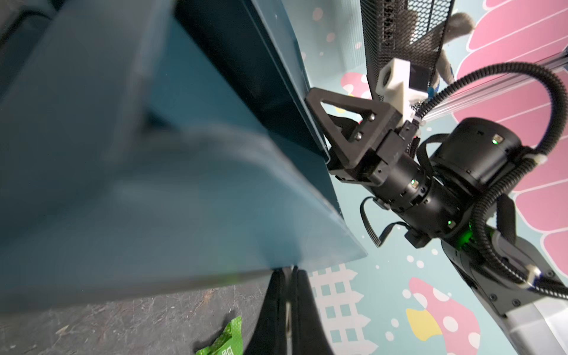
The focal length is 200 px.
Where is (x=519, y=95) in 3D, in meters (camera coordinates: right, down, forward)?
(0.746, -0.230, 0.633)

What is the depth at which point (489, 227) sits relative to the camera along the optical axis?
18.7 centimetres

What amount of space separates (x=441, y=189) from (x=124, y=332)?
1.118 feet

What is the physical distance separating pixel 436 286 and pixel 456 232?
0.503 metres

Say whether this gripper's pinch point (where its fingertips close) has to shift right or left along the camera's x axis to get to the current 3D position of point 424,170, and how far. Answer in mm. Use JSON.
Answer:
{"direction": "right", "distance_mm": 145}

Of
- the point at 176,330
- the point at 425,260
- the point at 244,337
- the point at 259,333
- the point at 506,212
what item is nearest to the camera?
the point at 259,333

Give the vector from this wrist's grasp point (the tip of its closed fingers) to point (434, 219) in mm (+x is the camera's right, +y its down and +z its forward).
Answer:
(152, -5, 108)

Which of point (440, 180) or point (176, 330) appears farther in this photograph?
point (176, 330)

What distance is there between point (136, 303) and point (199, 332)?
9.6cm

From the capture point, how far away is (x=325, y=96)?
0.628ft

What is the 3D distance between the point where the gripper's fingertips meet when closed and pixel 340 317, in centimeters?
68.4

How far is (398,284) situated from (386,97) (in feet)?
1.941

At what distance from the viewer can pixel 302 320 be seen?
6.6cm

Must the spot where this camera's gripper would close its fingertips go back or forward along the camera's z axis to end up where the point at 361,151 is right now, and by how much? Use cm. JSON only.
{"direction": "forward", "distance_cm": 8.2}

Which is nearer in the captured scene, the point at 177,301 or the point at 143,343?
the point at 143,343

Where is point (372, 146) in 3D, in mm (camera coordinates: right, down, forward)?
(77, -22, 180)

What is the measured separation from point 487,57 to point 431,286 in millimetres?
637

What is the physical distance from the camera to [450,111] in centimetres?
69.7

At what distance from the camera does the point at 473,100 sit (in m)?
0.670

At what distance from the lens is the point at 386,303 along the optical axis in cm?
59.6

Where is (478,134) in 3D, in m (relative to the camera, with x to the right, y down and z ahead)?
(0.184, -0.034, 0.189)

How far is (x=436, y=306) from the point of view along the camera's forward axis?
548 millimetres

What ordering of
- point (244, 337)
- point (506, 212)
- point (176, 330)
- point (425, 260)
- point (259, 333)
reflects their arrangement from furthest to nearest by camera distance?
point (425, 260)
point (244, 337)
point (176, 330)
point (506, 212)
point (259, 333)

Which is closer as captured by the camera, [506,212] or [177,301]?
[506,212]

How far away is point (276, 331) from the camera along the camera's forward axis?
0.062m

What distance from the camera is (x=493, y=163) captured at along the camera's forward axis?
182mm
